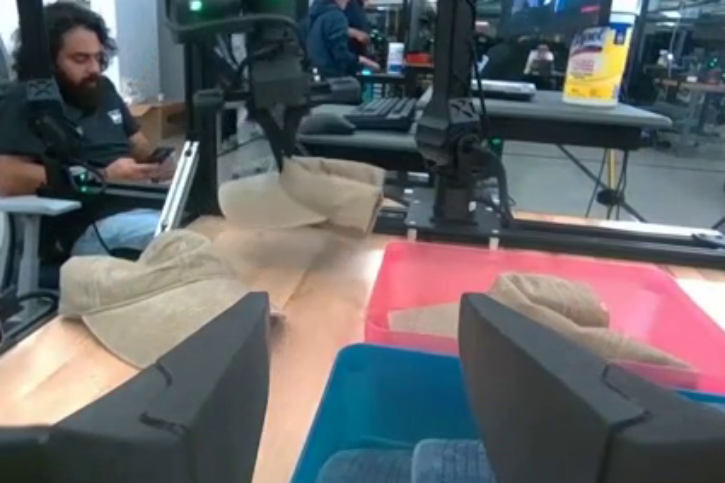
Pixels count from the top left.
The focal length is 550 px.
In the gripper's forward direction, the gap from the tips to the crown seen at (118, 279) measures 35 centimetres.
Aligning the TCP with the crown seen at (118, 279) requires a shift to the left.
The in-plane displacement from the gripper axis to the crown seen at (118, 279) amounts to 19 centimetres to the left and 17 centimetres down.
